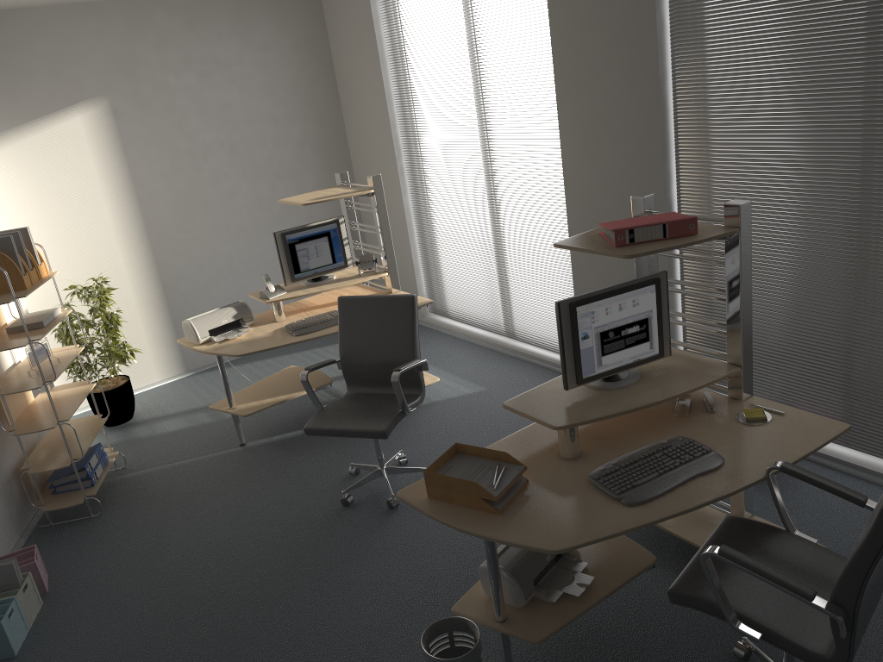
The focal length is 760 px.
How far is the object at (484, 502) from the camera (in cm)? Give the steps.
Endpoints: (428, 496), (528, 482)
Real size ≈ 37.6 cm
Size in pixels = √((528 - 428)² + (496 - 482)²) = 101 px
Depth = focal length × real size / size in pixels = 760 × 37.6 / 101 = 282.9 cm
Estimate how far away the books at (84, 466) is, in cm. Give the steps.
Endpoints: (53, 492), (108, 456)
Real size ≈ 40.4 cm
Size in pixels = √((108 - 53)² + (492 - 456)²) = 66 px
Depth = focal length × real size / size in pixels = 760 × 40.4 / 66 = 465.2 cm
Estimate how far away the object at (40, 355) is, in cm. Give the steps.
Endpoints: (29, 342), (39, 367)
Real size ≈ 15.7 cm
Size in pixels = √((39 - 29)² + (367 - 342)²) = 27 px
Depth = focal length × real size / size in pixels = 760 × 15.7 / 27 = 441.9 cm
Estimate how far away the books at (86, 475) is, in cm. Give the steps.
Endpoints: (52, 493), (108, 456)
Real size ≈ 41.9 cm
Size in pixels = √((108 - 52)² + (493 - 456)²) = 67 px
Depth = focal length × real size / size in pixels = 760 × 41.9 / 67 = 475.3 cm
